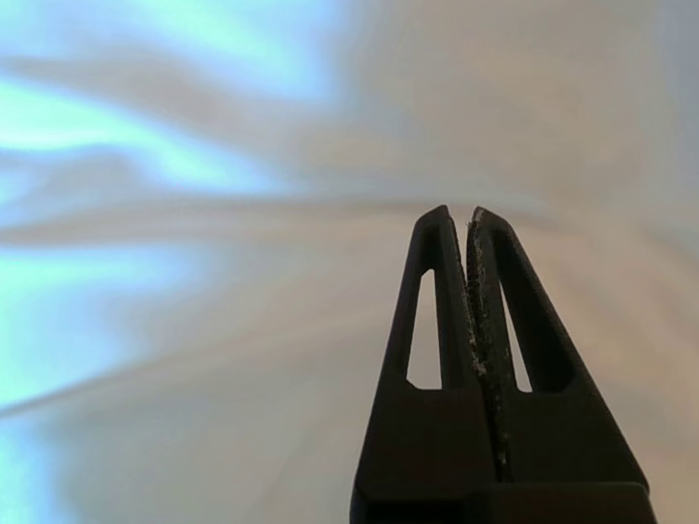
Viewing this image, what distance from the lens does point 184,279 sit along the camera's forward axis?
0.732 feet

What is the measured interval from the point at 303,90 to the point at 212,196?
2.20 inches

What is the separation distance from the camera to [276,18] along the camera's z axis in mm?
211

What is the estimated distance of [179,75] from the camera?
0.800 feet

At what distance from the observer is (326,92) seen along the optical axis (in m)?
0.193

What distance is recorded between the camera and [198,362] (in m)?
0.213

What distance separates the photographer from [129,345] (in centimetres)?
23.7

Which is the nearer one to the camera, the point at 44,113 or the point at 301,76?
the point at 301,76

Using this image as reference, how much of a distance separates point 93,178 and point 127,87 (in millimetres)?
44

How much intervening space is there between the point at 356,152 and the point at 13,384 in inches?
8.51

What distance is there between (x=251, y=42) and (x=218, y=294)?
0.326ft

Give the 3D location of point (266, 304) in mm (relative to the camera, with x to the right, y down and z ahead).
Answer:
(-28, 15, 199)

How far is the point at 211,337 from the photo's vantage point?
211 mm

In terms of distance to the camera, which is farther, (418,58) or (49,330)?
(49,330)

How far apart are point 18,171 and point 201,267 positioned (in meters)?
0.143

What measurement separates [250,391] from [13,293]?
0.530 ft

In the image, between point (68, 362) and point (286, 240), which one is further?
point (68, 362)

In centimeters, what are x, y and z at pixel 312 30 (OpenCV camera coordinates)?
(-1.3, -8.4, 19.9)

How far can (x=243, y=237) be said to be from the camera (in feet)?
0.686

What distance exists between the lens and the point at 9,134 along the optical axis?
0.304 metres

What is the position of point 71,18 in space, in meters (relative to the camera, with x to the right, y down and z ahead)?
(-0.137, -0.122, 0.289)
